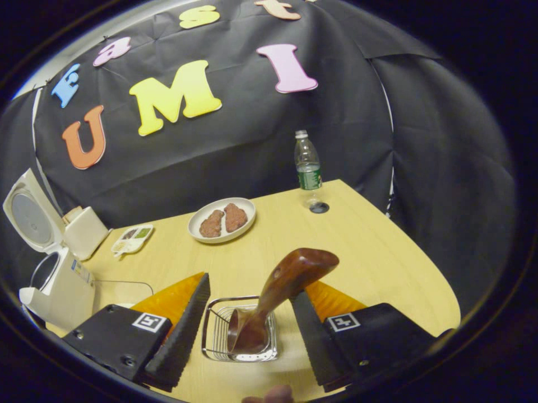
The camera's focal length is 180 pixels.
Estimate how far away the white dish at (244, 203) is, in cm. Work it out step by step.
Real span ≈ 20.2 cm
Opposite edges: (189, 231), (255, 210)
Span in the image = √((255 − 189)² + (231 − 210)²) = 69 px
Distance = focal length × real span / span in the image = 180 × 20.2 / 69 = 52.7 cm
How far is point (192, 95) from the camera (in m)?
0.549
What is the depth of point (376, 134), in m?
0.588
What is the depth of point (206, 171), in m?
0.668
